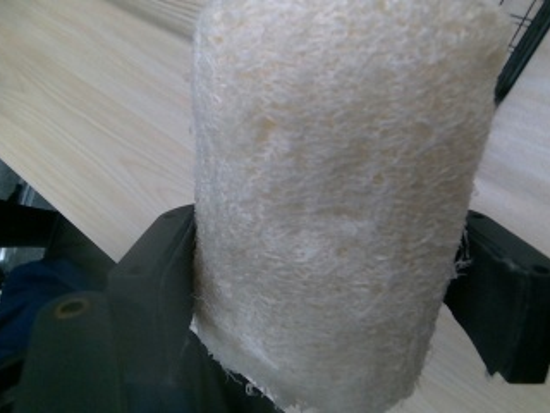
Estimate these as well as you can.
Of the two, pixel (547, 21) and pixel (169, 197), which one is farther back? pixel (169, 197)
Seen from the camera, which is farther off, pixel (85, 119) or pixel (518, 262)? pixel (85, 119)
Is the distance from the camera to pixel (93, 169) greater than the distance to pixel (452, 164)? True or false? True.
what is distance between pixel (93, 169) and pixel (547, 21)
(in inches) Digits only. 12
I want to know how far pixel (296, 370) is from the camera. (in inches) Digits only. 3
